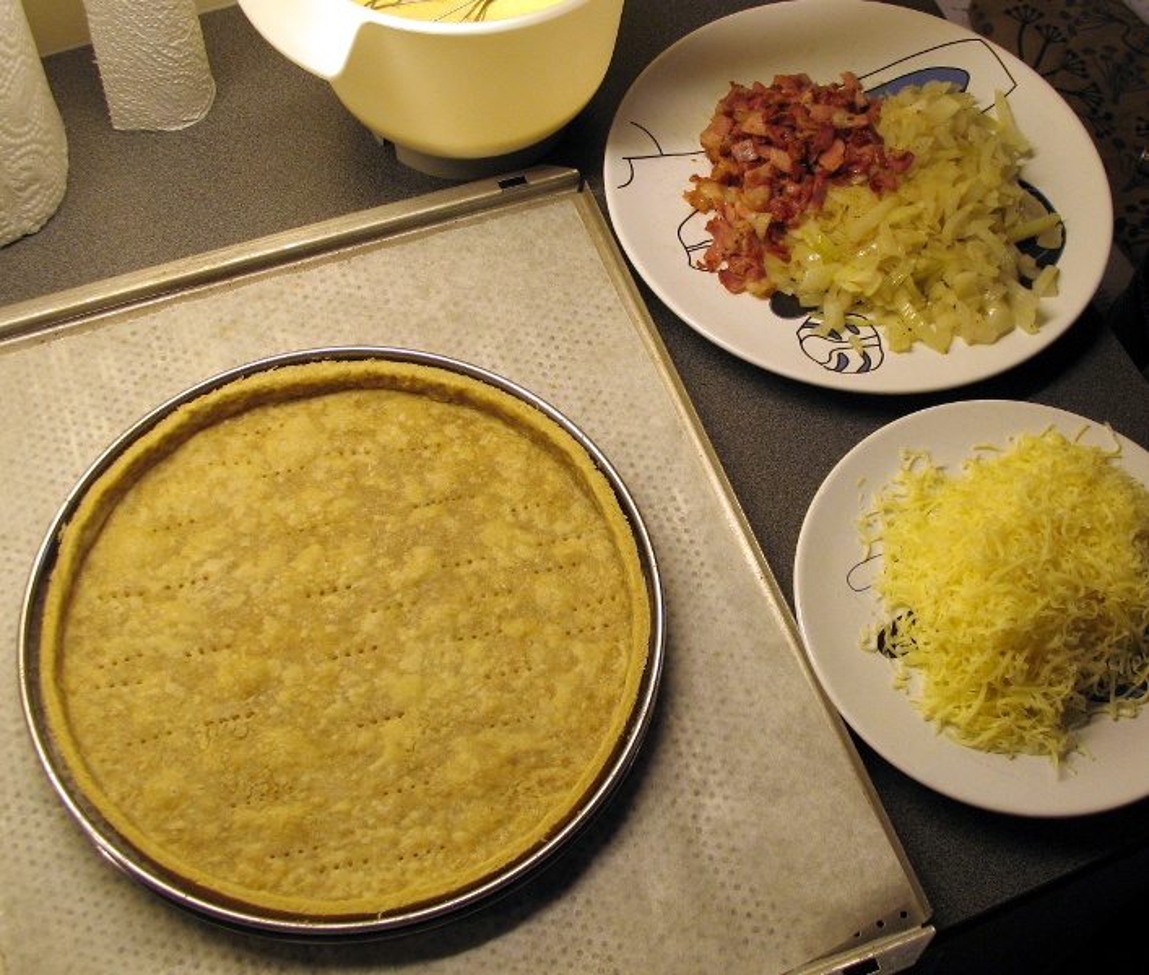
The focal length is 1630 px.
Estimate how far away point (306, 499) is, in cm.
70.1
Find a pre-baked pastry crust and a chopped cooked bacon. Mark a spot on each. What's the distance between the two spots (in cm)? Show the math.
Pre-baked pastry crust: at (343, 637), depth ≈ 67.9 cm
Chopped cooked bacon: at (784, 168), depth ≈ 78.2 cm
Difference across the image ≈ 29.1 cm
Depth difference = 78.2 - 67.9 = 10.3 cm
Straight-line distance = sqrt(difference across the image^2 + depth difference^2) = sqrt(29.1^2 + 10.3^2) = 30.9 cm
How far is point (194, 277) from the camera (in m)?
0.76
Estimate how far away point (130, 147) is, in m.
0.82
